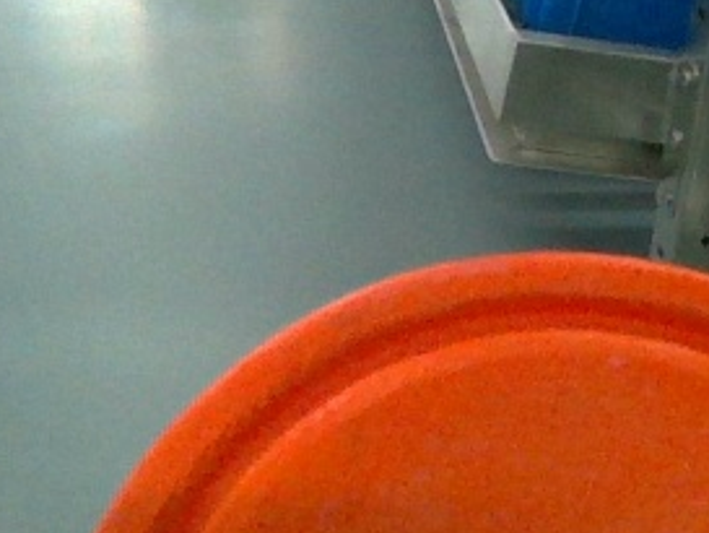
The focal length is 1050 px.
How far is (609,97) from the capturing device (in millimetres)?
801

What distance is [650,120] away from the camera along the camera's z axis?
2.668 ft

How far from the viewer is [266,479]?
0.271 feet

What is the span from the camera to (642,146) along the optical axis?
2.739 ft

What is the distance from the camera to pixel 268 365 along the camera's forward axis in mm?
82

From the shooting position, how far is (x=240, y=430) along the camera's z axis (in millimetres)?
82

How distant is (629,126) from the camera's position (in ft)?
2.677

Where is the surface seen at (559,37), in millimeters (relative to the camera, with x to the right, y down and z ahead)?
(156, -176, 789)

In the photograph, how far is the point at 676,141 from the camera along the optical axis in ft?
2.603

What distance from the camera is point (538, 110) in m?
0.804
